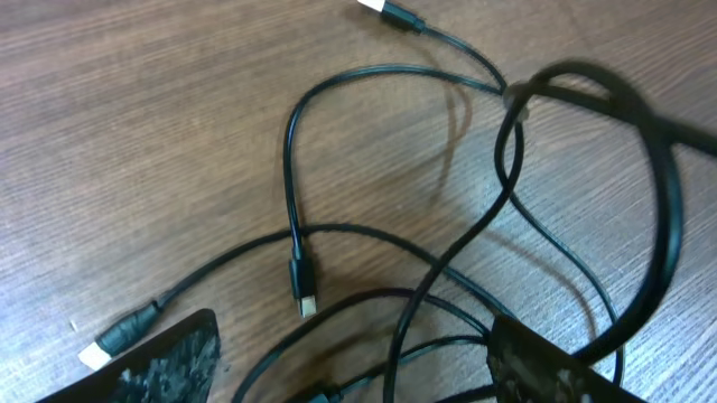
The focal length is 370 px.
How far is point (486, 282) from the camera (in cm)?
16.8
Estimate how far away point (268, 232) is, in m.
0.149
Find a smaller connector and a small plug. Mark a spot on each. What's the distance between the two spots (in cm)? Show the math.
Smaller connector: pixel (299, 264), depth ≈ 14.6 cm
Small plug: pixel (128, 330), depth ≈ 12.7 cm
Difference in the image plane ≈ 6.1 cm
Depth difference = 14.6 − 12.7 = 1.9 cm
Total distance = √(difference in the image plane² + depth difference²) = √(6.1² + 1.9²) = 6.4 cm
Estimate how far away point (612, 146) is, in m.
0.207
